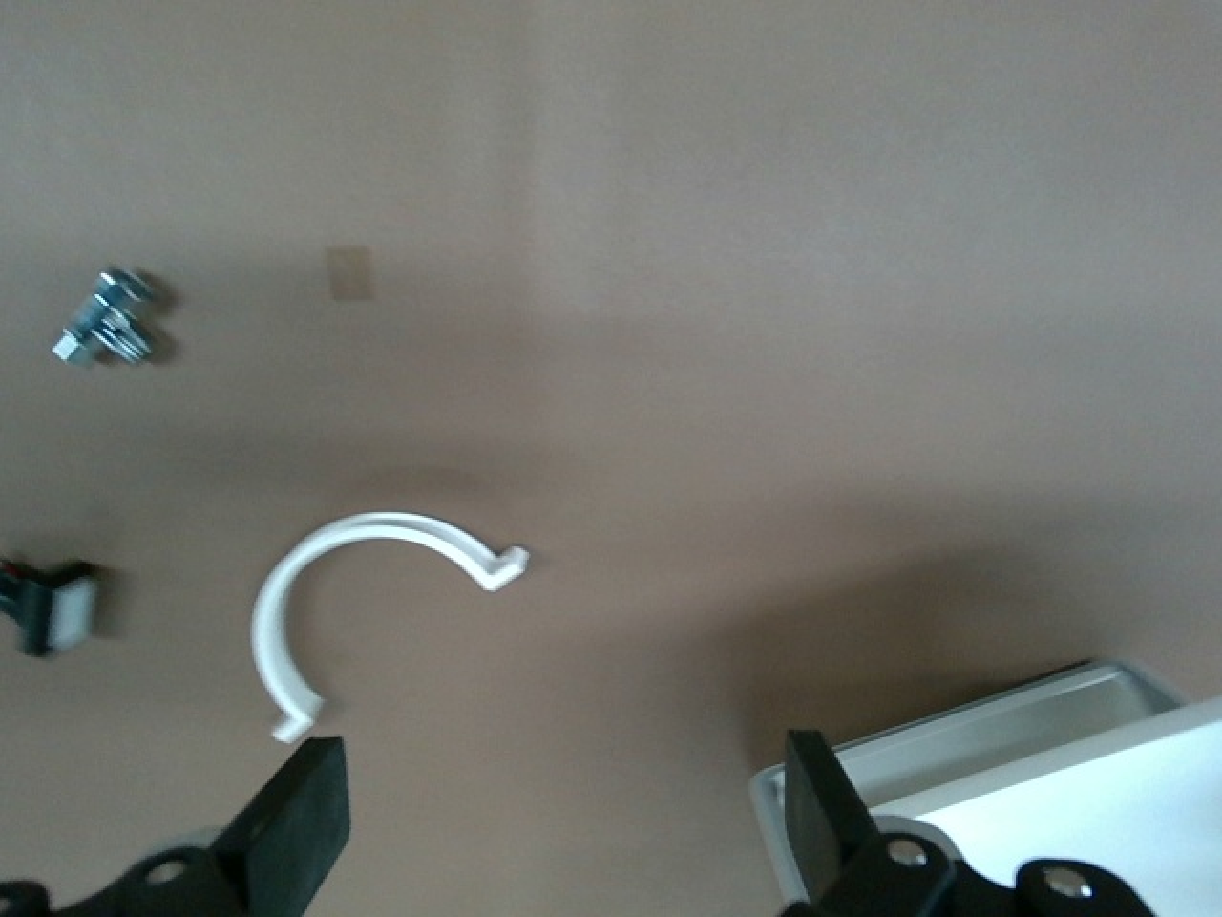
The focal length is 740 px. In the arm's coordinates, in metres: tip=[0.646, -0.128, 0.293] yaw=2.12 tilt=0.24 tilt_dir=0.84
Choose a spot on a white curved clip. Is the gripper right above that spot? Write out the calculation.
White curved clip: pixel (296, 562)
Where the gripper would land: (564, 417)
Offset right in the picture ≈ -0.166 m
Offset up in the picture ≈ -0.082 m
Picture right, in the arm's axes = (cos(yaw), sin(yaw)) = (cos(2.12), sin(2.12)) = (-0.522, 0.853)
Picture up, in the arm's axes = (-sin(yaw), cos(yaw)) = (-0.853, -0.522)
Move = offset right × picture right + offset up × picture up = -0.166 × (-0.522, 0.853) + (-0.082) × (-0.853, -0.522) = (0.157, -0.099) m
Target = tip + move = (0.646, -0.128) + (0.157, -0.099) = (0.803, -0.227) m
Distance to move = √(0.157² + (-0.099)²) = 0.186 m
Lined up (within 0.02 m)? 0.186 ≥ 0.02, so no
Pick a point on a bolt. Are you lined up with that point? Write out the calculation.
Bolt: pixel (109, 319)
Where the gripper would land: (564, 417)
Offset right in the picture ≈ -0.244 m
Offset up in the picture ≈ 0.066 m
Picture right, in the arm's axes = (cos(yaw), sin(yaw)) = (cos(2.12), sin(2.12)) = (-0.522, 0.853)
Picture up, in the arm's axes = (-sin(yaw), cos(yaw)) = (-0.853, -0.522)
Move = offset right × picture right + offset up × picture up = -0.244 × (-0.522, 0.853) + 0.066 × (-0.853, -0.522) = (0.071, -0.243) m
Target = tip + move = (0.646, -0.128) + (0.071, -0.243) = (0.717, -0.371) m
Distance to move = √(0.071² + (-0.243)²) = 0.253 m
Lined up (within 0.02 m)? 0.253 ≥ 0.02, so no
